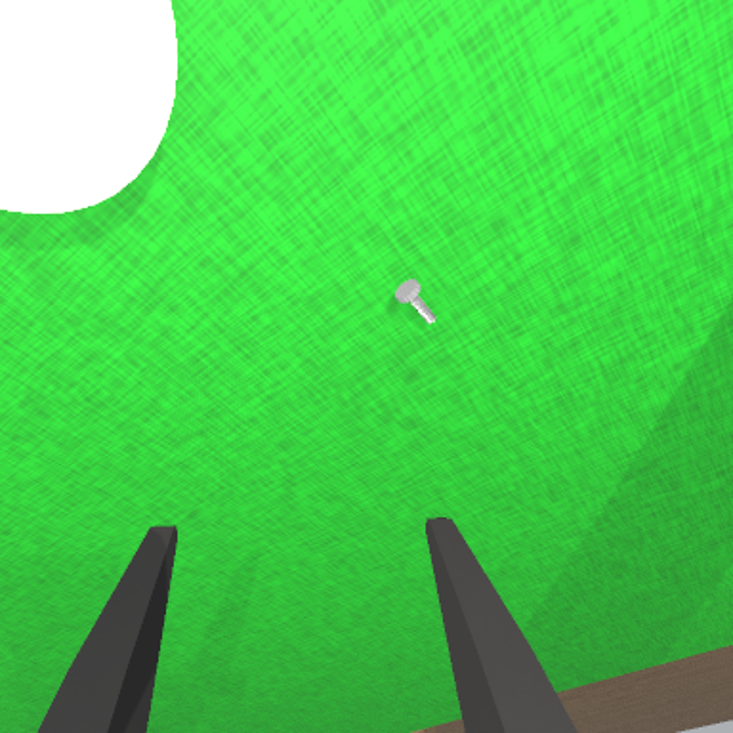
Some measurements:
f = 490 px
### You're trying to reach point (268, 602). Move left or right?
For point (268, 602), it's left.

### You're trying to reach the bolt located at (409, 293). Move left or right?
For the bolt located at (409, 293), it's right.

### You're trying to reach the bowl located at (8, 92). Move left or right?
For the bowl located at (8, 92), it's left.

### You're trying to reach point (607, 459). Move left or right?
For point (607, 459), it's right.

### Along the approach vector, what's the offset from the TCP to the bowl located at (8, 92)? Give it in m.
0.154 meters in the pointing direction.

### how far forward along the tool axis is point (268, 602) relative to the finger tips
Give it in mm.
177 millimeters or so.

